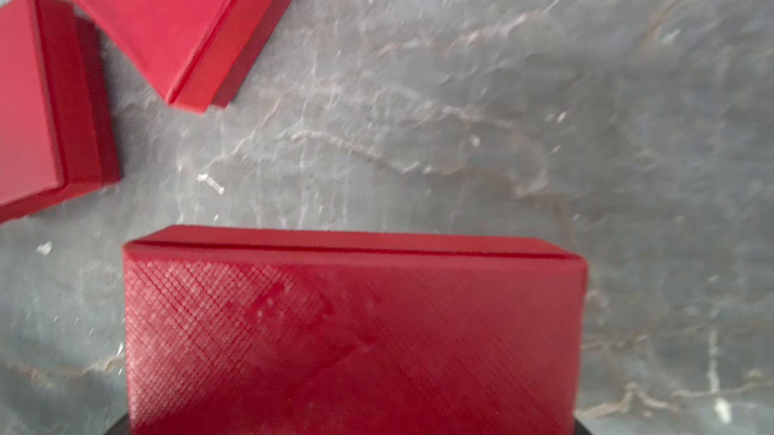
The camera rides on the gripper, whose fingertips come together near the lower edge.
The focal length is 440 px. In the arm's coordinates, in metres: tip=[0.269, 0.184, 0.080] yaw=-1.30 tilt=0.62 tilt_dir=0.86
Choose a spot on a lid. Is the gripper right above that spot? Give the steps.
Lid: pixel (352, 351)
Spot straight below the gripper: (345, 429)
Gap right in the image ≈ 0.008 m
Gap up in the image ≈ 0.022 m
Image right, in the arm's axes = (cos(yaw), sin(yaw)) = (cos(-1.30), sin(-1.30)) = (0.267, -0.964)
Image up, in the arm's axes = (-sin(yaw), cos(yaw)) = (0.964, 0.267)
Move = gap right * image right + gap up * image up = 0.008 * (0.267, -0.964) + 0.022 * (0.964, 0.267) = (0.023, -0.002) m
Goal = tip + move = (0.269, 0.184) + (0.023, -0.002) = (0.292, 0.182) m
Length of the move = sqrt(0.023^2 + (-0.002)^2) = 0.023 m
Lined up (within 0.02 m)? 0.023 >= 0.02, so no
